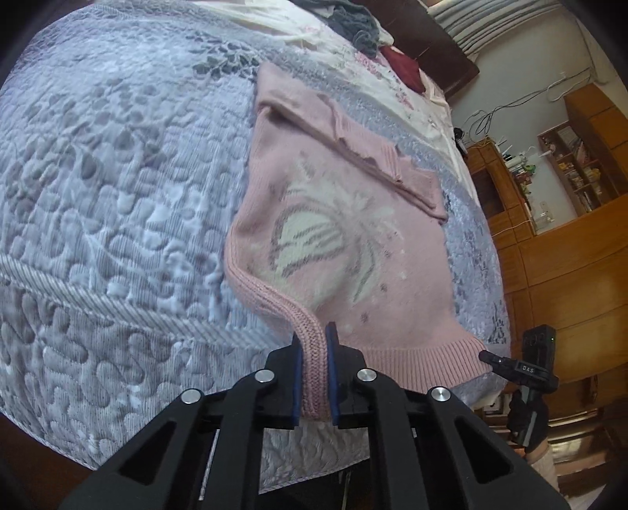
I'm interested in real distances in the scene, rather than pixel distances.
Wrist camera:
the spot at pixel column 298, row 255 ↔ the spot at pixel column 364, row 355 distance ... 13.1 cm
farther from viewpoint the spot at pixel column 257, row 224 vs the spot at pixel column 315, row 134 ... the spot at pixel column 315, row 134
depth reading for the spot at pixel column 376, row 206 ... 36.7 cm
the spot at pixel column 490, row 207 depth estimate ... 172.3 cm
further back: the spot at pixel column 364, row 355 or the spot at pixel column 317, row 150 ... the spot at pixel column 317, row 150
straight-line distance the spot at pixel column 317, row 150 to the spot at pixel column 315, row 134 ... 3.6 cm
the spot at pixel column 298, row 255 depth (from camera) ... 22.7 cm
